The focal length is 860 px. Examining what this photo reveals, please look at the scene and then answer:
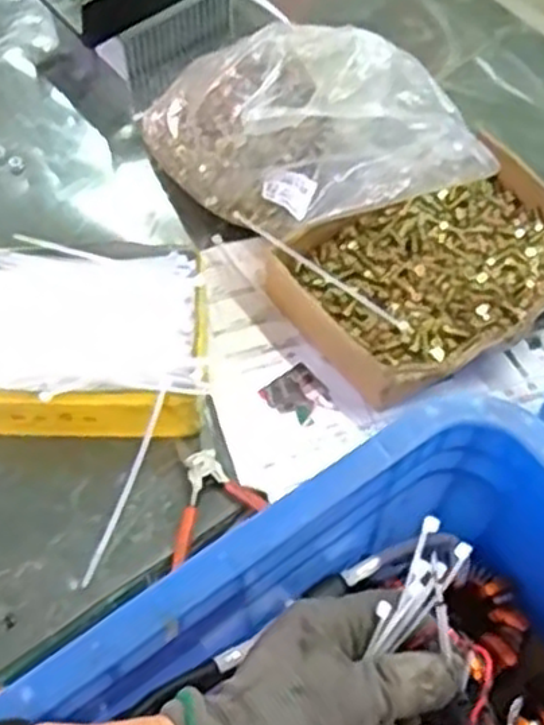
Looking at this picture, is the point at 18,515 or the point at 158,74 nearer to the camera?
the point at 18,515

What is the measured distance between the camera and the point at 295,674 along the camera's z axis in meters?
0.337

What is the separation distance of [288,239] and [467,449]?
277mm

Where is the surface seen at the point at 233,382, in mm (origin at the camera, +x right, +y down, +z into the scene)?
(-29, 15, 633)

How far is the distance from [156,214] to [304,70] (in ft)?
0.710

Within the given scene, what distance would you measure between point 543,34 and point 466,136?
1.069 feet

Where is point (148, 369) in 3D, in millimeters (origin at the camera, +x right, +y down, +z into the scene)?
(-83, 6, 569)

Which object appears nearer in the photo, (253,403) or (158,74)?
(253,403)

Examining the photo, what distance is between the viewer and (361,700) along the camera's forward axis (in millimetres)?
339

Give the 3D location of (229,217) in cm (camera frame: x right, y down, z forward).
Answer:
(-3.5, -11.5, 70.1)

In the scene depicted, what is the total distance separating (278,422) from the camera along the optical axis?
2.017 ft

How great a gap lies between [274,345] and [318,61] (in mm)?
203

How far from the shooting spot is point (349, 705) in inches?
13.23

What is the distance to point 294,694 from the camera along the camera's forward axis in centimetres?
33.2

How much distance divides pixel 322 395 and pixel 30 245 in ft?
0.788

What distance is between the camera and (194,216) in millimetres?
739

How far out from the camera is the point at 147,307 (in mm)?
609

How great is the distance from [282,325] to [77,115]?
0.291 m

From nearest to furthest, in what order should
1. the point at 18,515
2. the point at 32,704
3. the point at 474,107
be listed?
the point at 32,704 < the point at 18,515 < the point at 474,107

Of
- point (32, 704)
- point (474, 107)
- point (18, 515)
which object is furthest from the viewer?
point (474, 107)

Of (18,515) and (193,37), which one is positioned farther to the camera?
(193,37)

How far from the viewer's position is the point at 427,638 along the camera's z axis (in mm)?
373

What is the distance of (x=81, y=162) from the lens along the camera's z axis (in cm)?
76.1
